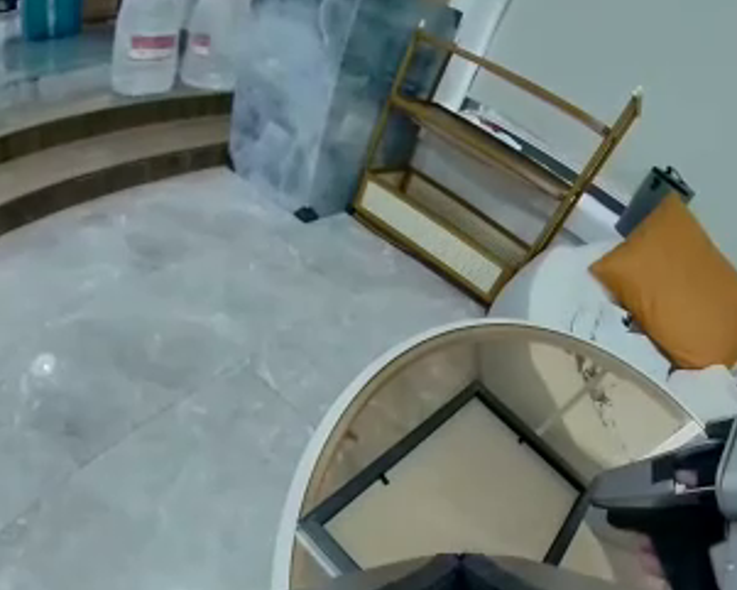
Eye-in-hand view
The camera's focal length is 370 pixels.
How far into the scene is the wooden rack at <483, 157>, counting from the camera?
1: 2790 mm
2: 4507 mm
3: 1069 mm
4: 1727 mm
3: 1069 mm
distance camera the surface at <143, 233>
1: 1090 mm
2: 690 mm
1: 1090 mm
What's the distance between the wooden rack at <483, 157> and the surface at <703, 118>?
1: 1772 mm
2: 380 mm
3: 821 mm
3: 821 mm
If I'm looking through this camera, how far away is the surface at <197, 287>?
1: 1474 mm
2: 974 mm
2: 974 mm
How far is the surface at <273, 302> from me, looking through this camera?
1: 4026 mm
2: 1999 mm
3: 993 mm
3: 993 mm
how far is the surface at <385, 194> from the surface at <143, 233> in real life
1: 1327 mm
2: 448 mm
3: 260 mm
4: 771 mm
4: 771 mm
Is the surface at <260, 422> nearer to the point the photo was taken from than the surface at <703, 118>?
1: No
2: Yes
2: Yes
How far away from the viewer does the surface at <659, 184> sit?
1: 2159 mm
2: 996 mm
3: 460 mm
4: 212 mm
2: 996 mm
